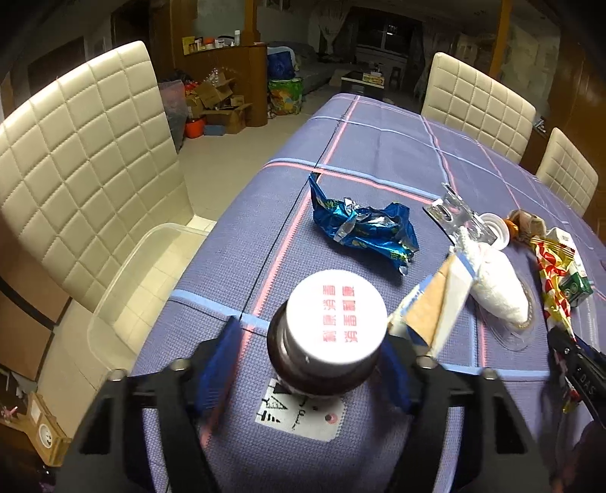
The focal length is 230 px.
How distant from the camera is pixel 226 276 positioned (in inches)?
5.79

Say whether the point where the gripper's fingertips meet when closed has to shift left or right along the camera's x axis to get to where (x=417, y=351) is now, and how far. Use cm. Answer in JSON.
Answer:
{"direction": "right", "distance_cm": 4.7}

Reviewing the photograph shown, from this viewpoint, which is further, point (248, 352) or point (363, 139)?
point (363, 139)

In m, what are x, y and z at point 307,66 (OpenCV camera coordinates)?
(0.081, -3.365, 3.092)

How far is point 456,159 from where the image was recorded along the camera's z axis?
29.2 centimetres

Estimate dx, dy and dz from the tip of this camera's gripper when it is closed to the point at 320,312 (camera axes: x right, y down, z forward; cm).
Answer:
(0.5, -2.0, -6.8)

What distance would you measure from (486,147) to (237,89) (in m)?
2.143

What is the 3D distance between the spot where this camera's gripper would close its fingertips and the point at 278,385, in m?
0.041

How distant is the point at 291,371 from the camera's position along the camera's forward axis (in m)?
0.073

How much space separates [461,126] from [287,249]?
0.707 meters

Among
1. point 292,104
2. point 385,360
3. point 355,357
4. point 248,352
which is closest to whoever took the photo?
point 355,357

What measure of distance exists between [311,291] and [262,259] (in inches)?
3.74

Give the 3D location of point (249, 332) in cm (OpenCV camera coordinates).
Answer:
(-3.0, 4.3, 12.6)

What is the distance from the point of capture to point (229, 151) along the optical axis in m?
1.721

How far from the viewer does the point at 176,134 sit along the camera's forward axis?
5.409 feet

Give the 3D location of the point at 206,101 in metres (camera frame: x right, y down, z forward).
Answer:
(-0.883, -1.435, 1.647)

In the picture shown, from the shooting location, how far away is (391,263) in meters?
0.161

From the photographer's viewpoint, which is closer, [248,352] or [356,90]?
[248,352]

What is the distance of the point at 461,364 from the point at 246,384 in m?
0.135

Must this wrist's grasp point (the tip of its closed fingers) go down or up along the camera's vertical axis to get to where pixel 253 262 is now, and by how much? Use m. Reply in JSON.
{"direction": "up", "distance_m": 0.031}

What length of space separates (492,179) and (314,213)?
34.7 centimetres

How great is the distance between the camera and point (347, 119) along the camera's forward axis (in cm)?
32.9

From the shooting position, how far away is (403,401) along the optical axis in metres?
0.059

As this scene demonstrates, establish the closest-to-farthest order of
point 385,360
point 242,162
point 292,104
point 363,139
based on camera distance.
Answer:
point 385,360, point 363,139, point 242,162, point 292,104

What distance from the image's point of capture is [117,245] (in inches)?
14.71

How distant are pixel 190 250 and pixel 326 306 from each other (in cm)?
42.6
